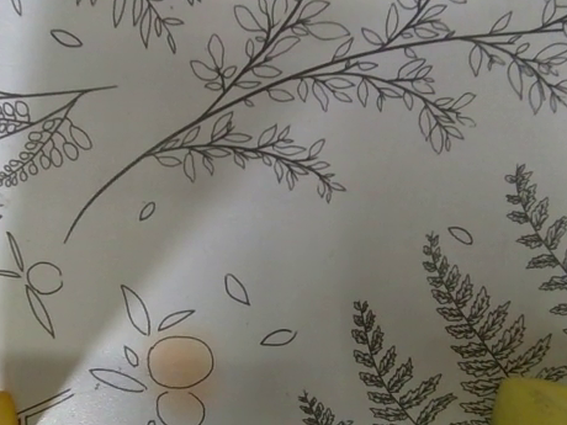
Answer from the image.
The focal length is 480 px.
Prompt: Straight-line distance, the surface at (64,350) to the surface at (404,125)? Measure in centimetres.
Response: 7.7 centimetres

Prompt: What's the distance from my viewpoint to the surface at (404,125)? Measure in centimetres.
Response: 8.9 centimetres

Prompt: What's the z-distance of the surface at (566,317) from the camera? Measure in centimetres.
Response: 9.4 centimetres

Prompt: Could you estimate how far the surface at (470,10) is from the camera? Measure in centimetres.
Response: 8.8 centimetres

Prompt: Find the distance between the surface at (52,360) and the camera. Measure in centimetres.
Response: 8.9 centimetres

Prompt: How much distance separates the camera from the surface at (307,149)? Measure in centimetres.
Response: 8.8 centimetres

